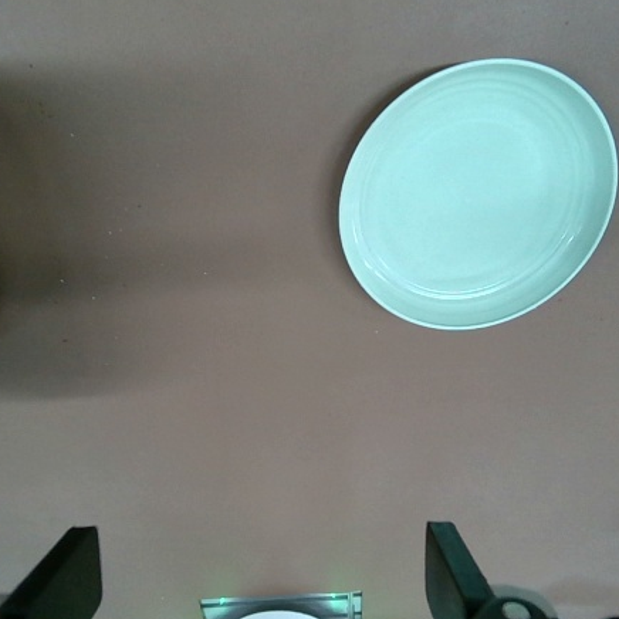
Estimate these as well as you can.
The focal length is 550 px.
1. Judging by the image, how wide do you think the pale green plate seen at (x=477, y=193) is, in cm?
19.6
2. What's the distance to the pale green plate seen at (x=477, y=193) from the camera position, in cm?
40.4
